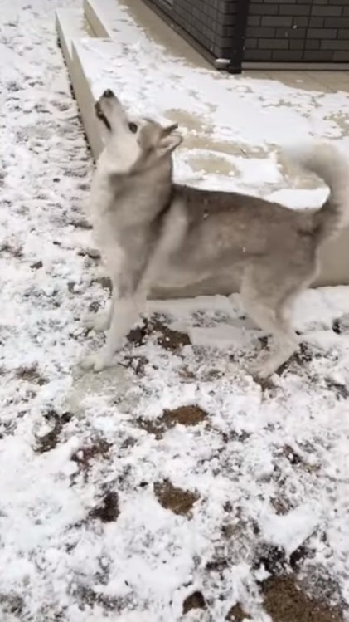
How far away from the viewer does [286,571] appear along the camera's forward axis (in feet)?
5.50

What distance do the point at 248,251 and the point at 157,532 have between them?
980mm

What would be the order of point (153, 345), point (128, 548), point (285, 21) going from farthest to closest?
point (285, 21) > point (153, 345) > point (128, 548)

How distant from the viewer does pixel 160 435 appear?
2053mm

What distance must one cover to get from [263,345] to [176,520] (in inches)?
37.2

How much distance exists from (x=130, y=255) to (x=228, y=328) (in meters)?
0.64

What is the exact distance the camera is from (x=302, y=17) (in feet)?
13.2

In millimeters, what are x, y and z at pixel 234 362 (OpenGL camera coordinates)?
(234, -202, -2404)

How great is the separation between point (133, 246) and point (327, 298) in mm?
1058

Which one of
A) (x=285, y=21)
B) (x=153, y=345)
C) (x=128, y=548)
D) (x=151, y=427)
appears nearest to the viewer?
(x=128, y=548)

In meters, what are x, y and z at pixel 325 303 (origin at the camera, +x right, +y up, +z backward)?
(0.67, 0.03, -2.72)

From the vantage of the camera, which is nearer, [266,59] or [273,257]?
[273,257]

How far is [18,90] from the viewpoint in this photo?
486 cm

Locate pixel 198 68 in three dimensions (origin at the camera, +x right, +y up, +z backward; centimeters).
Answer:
(16, 158, -401)

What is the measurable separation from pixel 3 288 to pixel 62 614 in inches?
59.8

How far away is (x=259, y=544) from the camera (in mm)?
1735

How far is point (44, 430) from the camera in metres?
2.03

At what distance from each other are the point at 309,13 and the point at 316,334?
2535 mm

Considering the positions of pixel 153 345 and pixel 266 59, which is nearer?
pixel 153 345

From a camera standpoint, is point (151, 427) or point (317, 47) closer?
point (151, 427)

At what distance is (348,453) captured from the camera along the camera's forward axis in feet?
6.70

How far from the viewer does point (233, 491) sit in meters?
1.88

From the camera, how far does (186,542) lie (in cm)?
172
